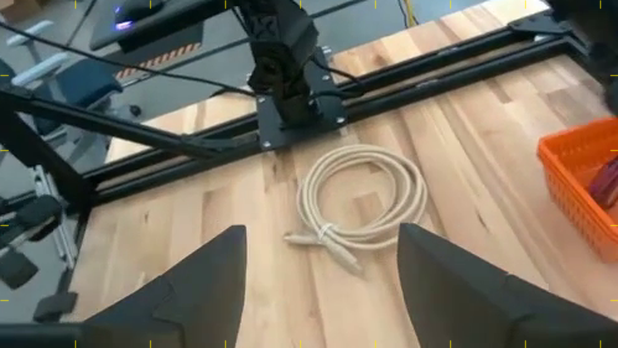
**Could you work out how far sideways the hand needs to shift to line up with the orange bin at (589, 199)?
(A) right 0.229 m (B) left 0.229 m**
A

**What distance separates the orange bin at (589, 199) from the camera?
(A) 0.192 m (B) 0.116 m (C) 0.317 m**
C

